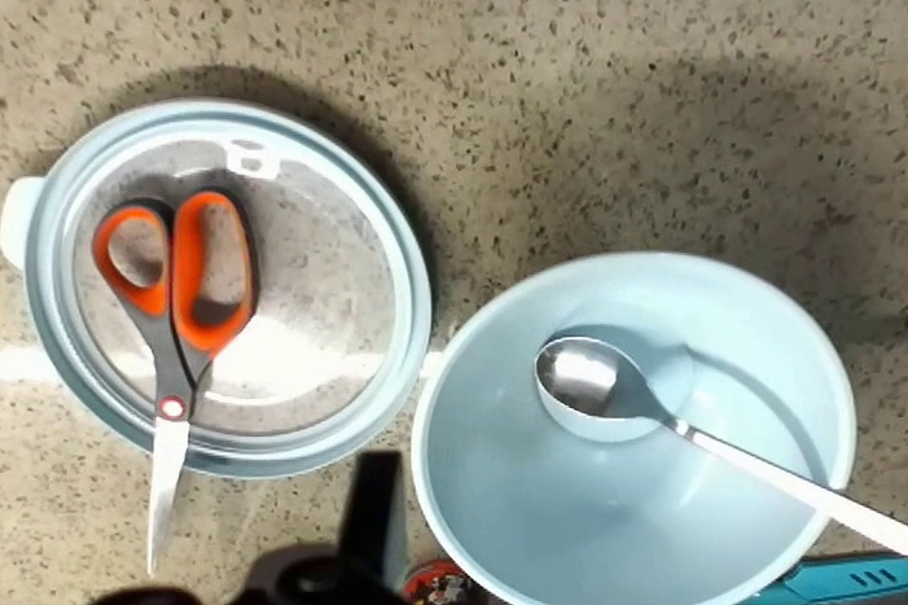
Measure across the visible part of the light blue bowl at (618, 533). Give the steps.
Real size ~ 18.1 cm
Edge pixels: (412, 441), (854, 441)
Size in the image = 854 - 412 = 442 px
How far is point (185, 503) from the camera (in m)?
0.510
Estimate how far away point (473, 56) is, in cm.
40.1
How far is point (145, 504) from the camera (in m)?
0.510
